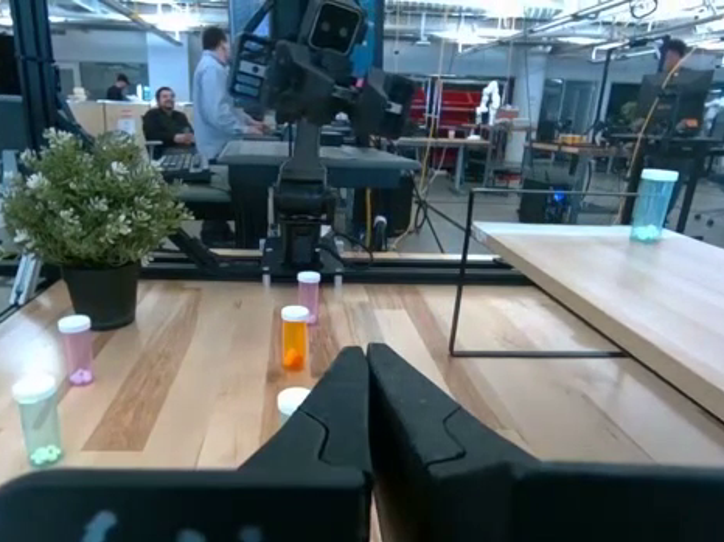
Prompt: Fingertips: closer than 50 centimeters to the pink bottle near (x=73, y=325)?
A. No B. Yes
Response: B

